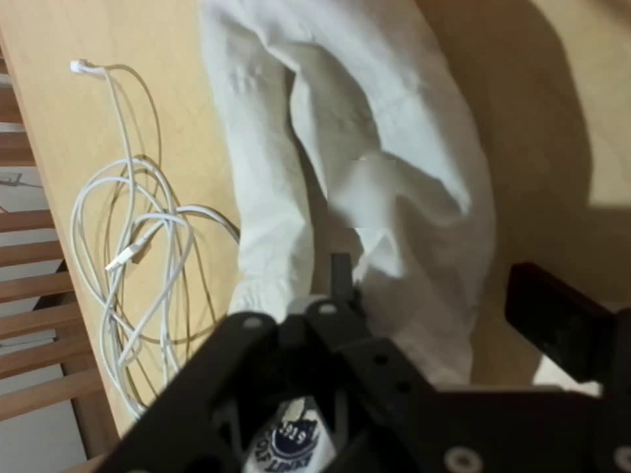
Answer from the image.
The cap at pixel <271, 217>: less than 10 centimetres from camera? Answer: no
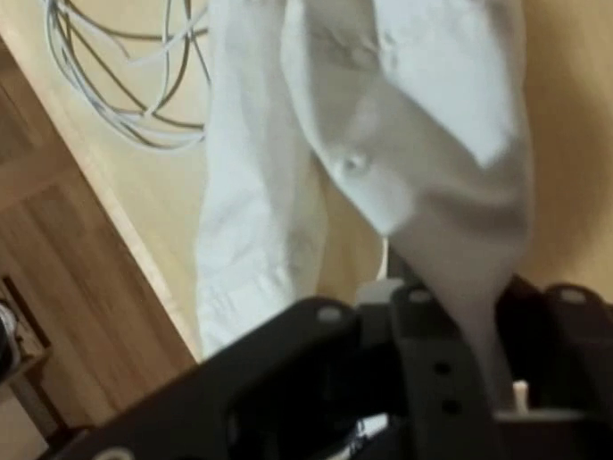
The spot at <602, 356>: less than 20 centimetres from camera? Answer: yes
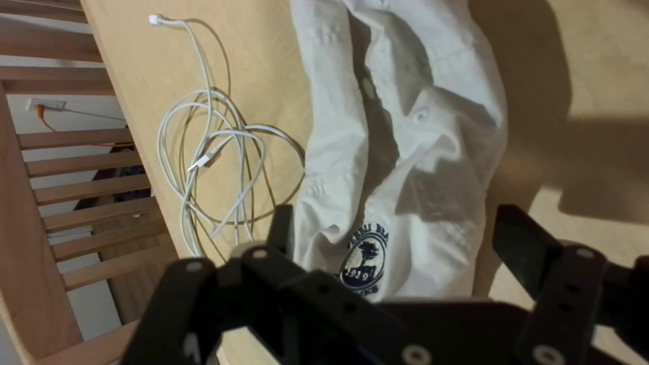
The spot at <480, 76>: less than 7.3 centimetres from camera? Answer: no
